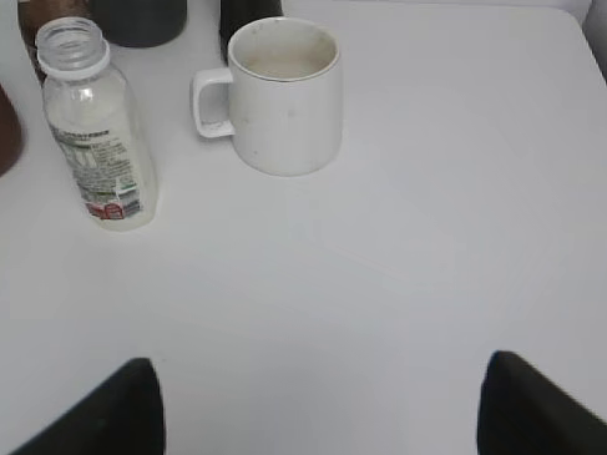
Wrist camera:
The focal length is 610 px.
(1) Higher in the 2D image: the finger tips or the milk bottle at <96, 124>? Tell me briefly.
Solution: The milk bottle at <96, 124> is higher in the 2D image.
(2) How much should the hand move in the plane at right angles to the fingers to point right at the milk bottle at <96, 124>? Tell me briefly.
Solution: 5.2 in left and 0.2 in up in the gripper's frame.
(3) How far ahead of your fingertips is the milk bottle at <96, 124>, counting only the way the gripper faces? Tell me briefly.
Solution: 10.8 in ahead.
